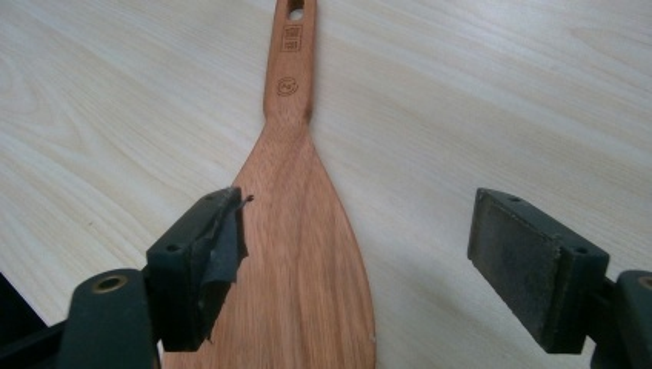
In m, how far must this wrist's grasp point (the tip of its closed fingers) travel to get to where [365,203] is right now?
0.038

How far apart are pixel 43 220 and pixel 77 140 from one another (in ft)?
0.150

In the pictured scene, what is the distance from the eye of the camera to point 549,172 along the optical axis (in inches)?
5.73

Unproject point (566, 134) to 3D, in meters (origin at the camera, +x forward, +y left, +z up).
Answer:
(0.153, -0.111, 0.023)

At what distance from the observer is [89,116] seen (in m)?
0.187

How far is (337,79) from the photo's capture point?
180mm

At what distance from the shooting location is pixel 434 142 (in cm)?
15.8

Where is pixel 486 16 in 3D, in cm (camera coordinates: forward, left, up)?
(18.9, -9.2, 9.6)

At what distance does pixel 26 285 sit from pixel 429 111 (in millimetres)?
203

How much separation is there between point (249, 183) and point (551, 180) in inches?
5.21

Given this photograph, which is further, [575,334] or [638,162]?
[638,162]

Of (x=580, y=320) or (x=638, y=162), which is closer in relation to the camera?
(x=580, y=320)

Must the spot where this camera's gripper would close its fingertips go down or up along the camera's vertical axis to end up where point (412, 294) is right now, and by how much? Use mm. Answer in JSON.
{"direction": "down", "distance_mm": 37}

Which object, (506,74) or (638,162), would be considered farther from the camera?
(506,74)

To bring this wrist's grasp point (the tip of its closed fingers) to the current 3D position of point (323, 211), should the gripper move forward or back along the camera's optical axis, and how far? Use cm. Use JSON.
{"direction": "forward", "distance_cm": 3.1}

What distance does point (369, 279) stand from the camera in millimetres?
134

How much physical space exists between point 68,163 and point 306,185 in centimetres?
13.0

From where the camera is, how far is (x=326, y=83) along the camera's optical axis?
0.589 ft

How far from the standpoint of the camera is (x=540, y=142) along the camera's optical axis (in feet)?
0.499

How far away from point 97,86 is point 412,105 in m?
0.182

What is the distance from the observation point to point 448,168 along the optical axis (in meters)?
0.151

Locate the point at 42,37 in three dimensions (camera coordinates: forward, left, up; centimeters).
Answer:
(22.1, 18.8, 9.8)

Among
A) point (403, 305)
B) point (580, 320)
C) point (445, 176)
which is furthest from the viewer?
point (445, 176)

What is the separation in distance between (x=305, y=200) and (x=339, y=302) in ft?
0.145

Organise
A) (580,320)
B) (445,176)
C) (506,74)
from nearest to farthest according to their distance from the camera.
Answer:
(580,320) → (445,176) → (506,74)

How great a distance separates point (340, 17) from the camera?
7.86 inches

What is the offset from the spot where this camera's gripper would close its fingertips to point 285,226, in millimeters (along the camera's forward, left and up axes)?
(30, 26, -11)
